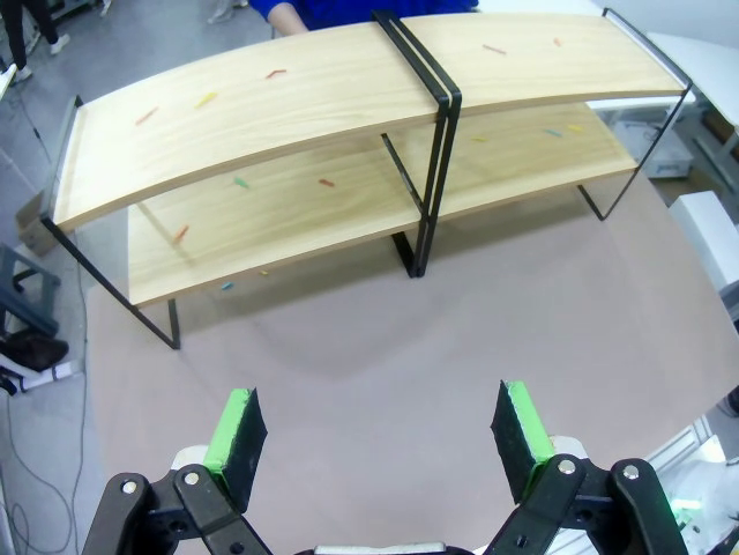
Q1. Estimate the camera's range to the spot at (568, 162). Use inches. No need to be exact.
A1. Approximately 23 inches.

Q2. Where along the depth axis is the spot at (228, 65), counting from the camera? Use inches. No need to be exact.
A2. Approximately 17 inches.

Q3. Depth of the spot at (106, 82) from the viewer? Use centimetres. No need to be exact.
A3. The depth is 214 centimetres.

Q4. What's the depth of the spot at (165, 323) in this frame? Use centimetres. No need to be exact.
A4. Looks like 65 centimetres.

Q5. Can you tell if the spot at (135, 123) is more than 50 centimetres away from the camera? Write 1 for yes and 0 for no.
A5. 0

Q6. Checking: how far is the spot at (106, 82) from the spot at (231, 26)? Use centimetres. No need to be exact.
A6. Just about 92 centimetres.

